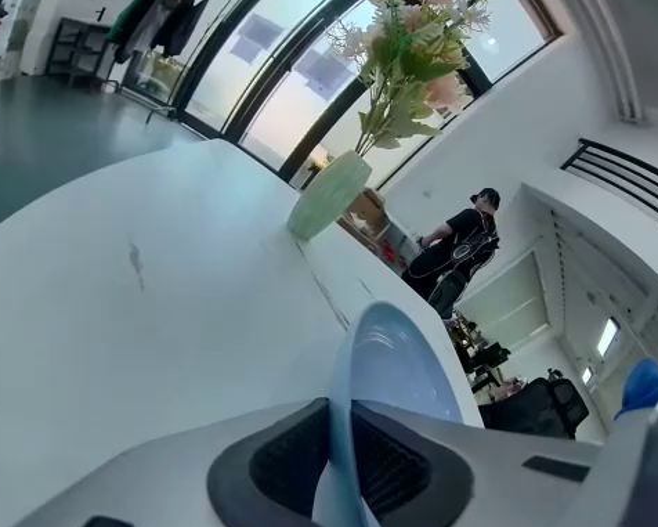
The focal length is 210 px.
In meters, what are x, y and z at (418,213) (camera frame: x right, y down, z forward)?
(1.053, -0.616, 2.387)

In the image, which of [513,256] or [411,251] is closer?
[411,251]

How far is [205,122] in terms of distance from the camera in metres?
2.023

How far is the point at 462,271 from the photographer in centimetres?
155.2

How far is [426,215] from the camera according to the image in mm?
2389

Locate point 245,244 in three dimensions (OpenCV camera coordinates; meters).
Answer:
(-0.082, -0.020, 0.200)

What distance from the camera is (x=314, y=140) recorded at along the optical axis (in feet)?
7.295

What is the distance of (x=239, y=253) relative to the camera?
18.5cm

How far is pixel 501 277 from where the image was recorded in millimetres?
2977

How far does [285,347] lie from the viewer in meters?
0.148

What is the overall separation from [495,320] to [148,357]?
16.916 feet

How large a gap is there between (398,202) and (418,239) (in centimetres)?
54.4

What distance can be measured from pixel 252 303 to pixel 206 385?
0.072 meters

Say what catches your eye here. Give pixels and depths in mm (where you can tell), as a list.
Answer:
- plate (404, 368)
- vase (333, 192): 242 mm

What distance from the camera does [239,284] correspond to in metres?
0.161

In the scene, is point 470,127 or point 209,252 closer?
point 209,252

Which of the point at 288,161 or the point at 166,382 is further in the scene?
the point at 288,161

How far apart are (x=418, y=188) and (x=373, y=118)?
2354 mm
